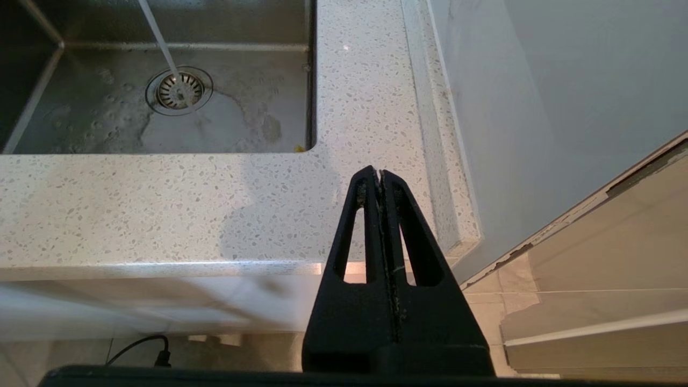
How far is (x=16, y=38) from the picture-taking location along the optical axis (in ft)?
1.81

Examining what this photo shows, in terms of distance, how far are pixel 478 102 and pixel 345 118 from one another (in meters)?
0.12

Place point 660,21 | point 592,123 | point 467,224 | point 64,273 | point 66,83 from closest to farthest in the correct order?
1. point 660,21
2. point 592,123
3. point 467,224
4. point 64,273
5. point 66,83

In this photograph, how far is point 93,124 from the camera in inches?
22.23

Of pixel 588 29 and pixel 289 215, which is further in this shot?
pixel 289 215

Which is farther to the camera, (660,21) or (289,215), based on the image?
(289,215)

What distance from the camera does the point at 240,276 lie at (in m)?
0.30

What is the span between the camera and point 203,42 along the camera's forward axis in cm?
62.2

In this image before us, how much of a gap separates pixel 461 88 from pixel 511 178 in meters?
0.09

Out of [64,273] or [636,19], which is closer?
[636,19]

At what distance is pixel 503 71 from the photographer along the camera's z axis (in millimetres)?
201

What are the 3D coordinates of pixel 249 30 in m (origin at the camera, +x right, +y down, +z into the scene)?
(-0.169, -0.282, 0.607)

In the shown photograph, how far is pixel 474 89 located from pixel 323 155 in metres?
0.13

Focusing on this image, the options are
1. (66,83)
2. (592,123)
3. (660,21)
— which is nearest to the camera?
(660,21)

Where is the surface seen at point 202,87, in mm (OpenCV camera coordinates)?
(-249, -182, 604)

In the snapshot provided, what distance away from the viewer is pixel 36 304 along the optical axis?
14.08 inches

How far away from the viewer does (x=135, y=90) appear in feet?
1.96

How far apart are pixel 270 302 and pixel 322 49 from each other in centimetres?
27.7

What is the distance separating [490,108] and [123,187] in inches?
11.96

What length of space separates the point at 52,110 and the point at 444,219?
0.65m

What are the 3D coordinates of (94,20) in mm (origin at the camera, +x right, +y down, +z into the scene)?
(-421, -286, 579)

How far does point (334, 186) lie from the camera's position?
0.943 ft

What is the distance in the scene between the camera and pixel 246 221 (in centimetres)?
29.3
